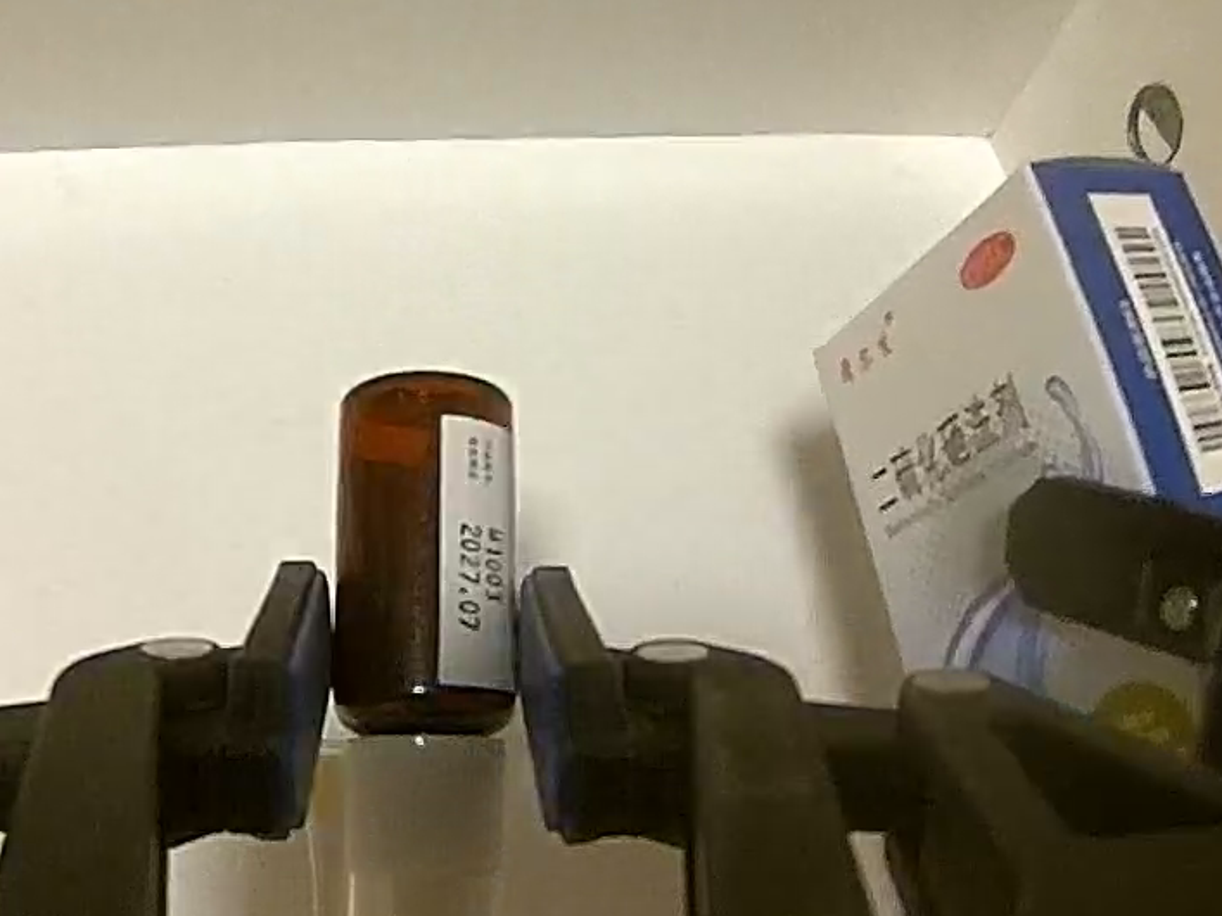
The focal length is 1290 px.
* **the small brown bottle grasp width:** 2 cm.
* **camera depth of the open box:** 27 cm.
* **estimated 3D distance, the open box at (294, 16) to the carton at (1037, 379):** 17 cm.
